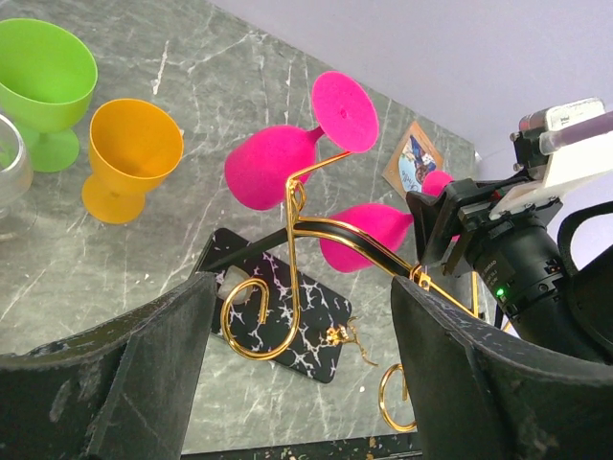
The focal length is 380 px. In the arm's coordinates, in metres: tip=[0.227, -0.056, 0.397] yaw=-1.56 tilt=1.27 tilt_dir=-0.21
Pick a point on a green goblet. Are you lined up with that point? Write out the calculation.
Green goblet: at (43, 77)
Spot straight below the gripper: (132, 332)
Offset right in the image: about -0.137 m
Offset up in the image: about 0.237 m
Image right, in the arm's axes = (cos(yaw), sin(yaw)) = (cos(-1.56), sin(-1.56)) = (0.011, -1.000)
Image up, in the arm's axes = (-sin(yaw), cos(yaw)) = (1.000, 0.011)
Move = offset right * image right + offset up * image up = -0.137 * (0.011, -1.000) + 0.237 * (1.000, 0.011) = (0.235, 0.140) m
New position = tip + move = (0.227, -0.056) + (0.235, 0.140) = (0.462, 0.084) m
Length of the move = sqrt(0.235^2 + 0.140^2) = 0.274 m
Lined up (within 0.02 m)? 0.274 >= 0.02, so no
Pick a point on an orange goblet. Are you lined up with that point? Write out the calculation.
Orange goblet: at (135, 153)
Spot straight below the gripper: (132, 332)
Offset right in the image: about -0.041 m
Offset up in the image: about 0.185 m
Image right, in the arm's axes = (cos(yaw), sin(yaw)) = (cos(-1.56), sin(-1.56)) = (0.011, -1.000)
Image up, in the arm's axes = (-sin(yaw), cos(yaw)) = (1.000, 0.011)
Move = offset right * image right + offset up * image up = -0.041 * (0.011, -1.000) + 0.185 * (1.000, 0.011) = (0.185, 0.043) m
New position = tip + move = (0.227, -0.056) + (0.185, 0.043) = (0.412, -0.013) m
Length of the move = sqrt(0.185^2 + 0.043^2) = 0.190 m
Lined up (within 0.02 m)? 0.190 >= 0.02, so no
